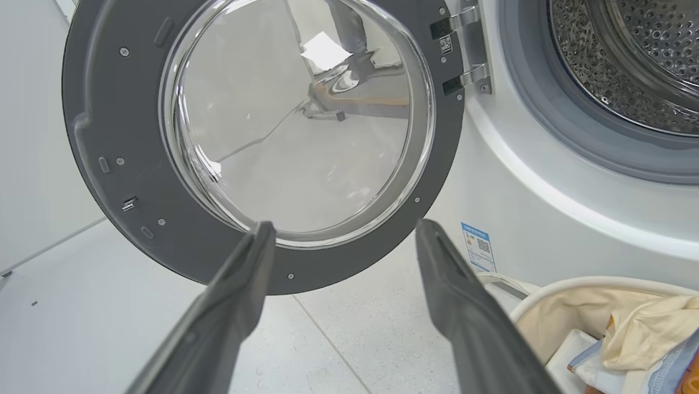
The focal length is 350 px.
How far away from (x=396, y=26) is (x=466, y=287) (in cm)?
38.6

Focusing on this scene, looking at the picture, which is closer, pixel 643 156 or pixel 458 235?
pixel 643 156

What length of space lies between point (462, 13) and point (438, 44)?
0.054 m

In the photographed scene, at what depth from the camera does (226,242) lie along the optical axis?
445 millimetres

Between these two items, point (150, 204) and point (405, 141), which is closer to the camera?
point (150, 204)

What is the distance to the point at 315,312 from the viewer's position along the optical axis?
0.885 m

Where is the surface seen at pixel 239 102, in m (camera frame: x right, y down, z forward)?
(-0.127, -0.109, 0.408)

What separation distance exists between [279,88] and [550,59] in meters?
0.375

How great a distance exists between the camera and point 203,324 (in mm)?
76

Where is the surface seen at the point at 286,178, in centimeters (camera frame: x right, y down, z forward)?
(-8.3, -2.4, 45.8)

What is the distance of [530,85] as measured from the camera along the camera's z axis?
0.476 metres

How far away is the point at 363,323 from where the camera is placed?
2.649 ft

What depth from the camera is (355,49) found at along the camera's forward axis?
42.5 cm

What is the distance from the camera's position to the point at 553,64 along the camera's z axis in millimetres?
493

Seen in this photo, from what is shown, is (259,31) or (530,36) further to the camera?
(530,36)

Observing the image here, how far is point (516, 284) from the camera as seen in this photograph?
0.692 meters

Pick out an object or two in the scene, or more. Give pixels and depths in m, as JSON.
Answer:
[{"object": "washing machine door", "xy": [112, 115], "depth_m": 0.364}, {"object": "clothes", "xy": [671, 368], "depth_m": 0.318}, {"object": "white washing machine", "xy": [535, 195], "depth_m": 0.536}]

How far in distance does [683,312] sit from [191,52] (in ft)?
1.860
